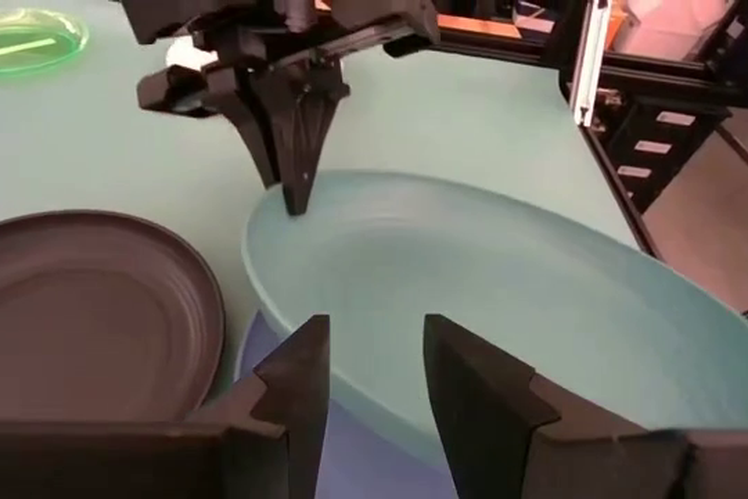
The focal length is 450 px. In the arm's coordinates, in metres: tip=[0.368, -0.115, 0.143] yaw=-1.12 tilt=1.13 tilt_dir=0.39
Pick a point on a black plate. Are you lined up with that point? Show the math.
Black plate: pixel (57, 313)
Where the gripper would land if lowered straight down: below the picture
Error right in the picture ≈ -0.162 m
Error up in the picture ≈ 0.102 m
Picture right, in the arm's axes = (cos(yaw), sin(yaw)) = (cos(-1.12), sin(-1.12)) = (0.436, -0.900)
Picture up, in the arm's axes = (-sin(yaw), cos(yaw)) = (0.900, 0.436)
Move = error right × picture right + error up × picture up = -0.162 × (0.436, -0.900) + 0.102 × (0.900, 0.436) = (0.021, 0.190) m
Target = tip + move = (0.368, -0.115) + (0.021, 0.190) = (0.389, 0.075) m
Distance to move = √(0.021² + 0.190²) = 0.191 m
Lined up (within 0.02 m)? 0.191 ≥ 0.02, so no
